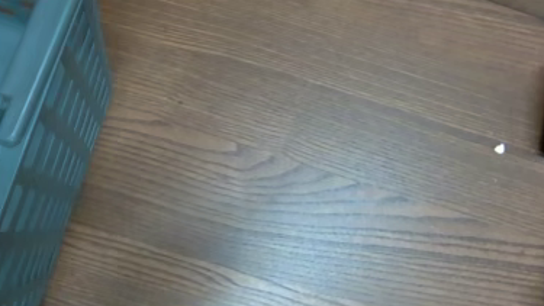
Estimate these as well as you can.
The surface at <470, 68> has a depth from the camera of 54.9 centimetres.
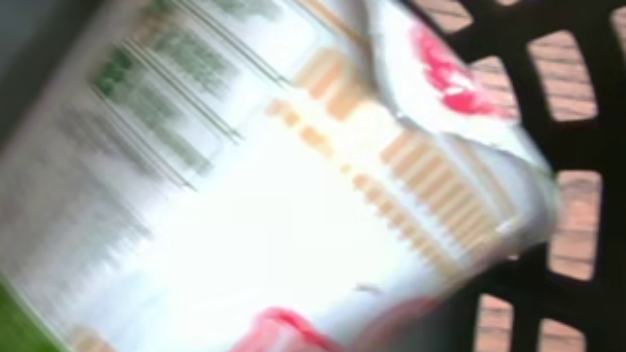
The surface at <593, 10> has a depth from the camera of 12.8 centimetres.
